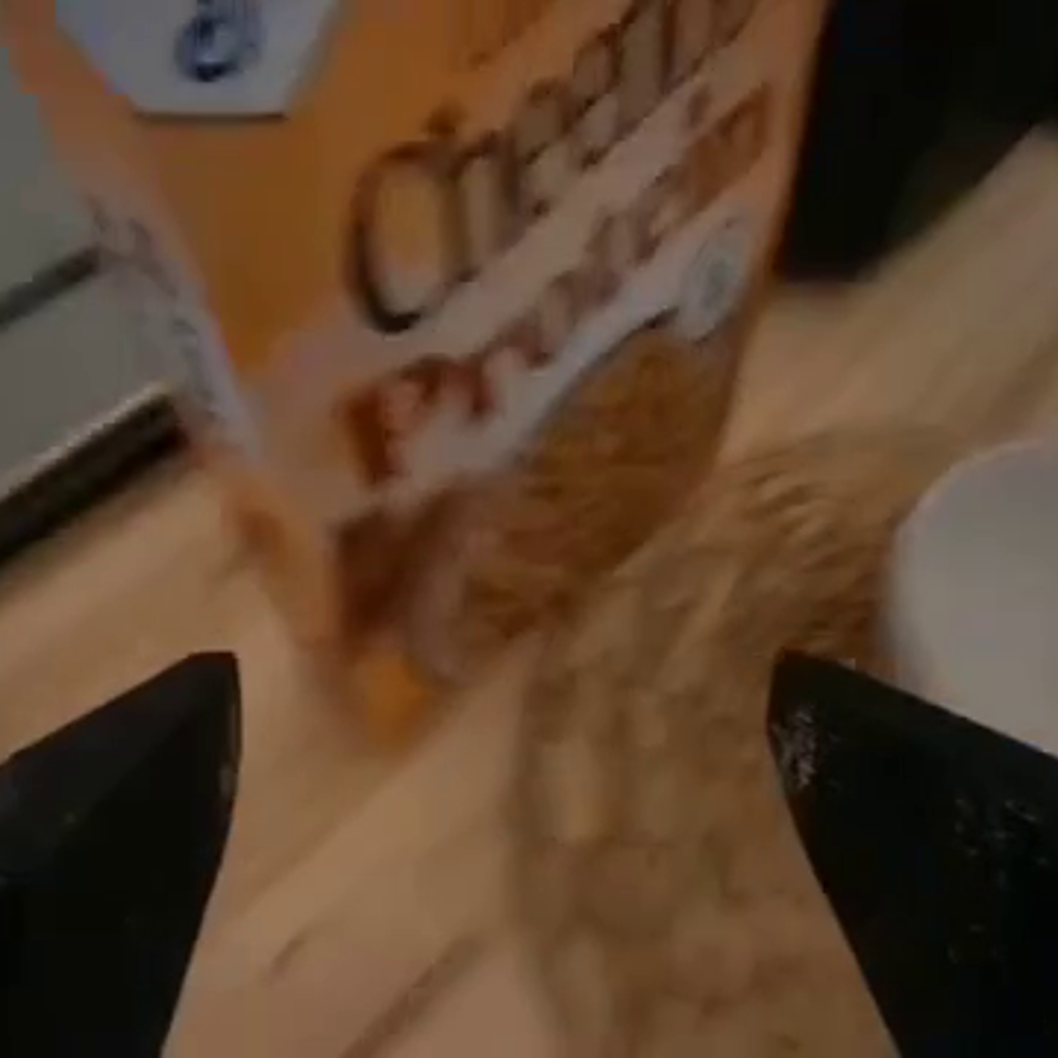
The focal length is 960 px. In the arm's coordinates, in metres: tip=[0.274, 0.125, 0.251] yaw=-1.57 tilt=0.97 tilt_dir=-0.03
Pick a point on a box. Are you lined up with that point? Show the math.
Box: pixel (436, 195)
Going straight down, the gripper lands at: (436, 1038)
Error right in the picture ≈ -0.010 m
Error up in the picture ≈ 0.120 m
Picture right, in the arm's axes = (cos(yaw), sin(yaw)) = (cos(-1.57), sin(-1.57)) = (0.001, -1.000)
Picture up, in the arm's axes = (-sin(yaw), cos(yaw)) = (1.000, 0.001)
Move = error right · picture right + error up · picture up = -0.010 · (0.001, -1.000) + 0.120 · (1.000, 0.001) = (0.120, 0.010) m
Goal = tip + move = (0.274, 0.125) + (0.120, 0.010) = (0.394, 0.135) m
Length of the move = √(0.120² + 0.010²) = 0.120 m
Lined up (within 0.02 m)? 0.120 ≥ 0.02, so no
